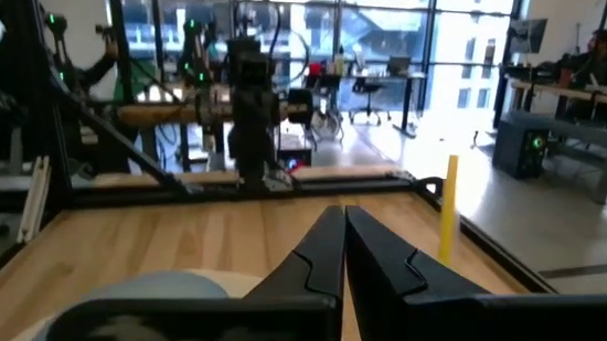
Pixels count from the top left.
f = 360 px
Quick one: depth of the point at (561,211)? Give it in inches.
The point at (561,211) sits about 102.1 in away.
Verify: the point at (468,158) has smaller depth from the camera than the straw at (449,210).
No
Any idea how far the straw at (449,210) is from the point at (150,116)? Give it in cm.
About 160.9 cm apart.
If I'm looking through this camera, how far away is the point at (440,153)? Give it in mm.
Close to 3681 mm.
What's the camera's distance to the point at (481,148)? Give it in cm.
I'd say 398.5 cm.
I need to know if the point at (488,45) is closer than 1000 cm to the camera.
Yes
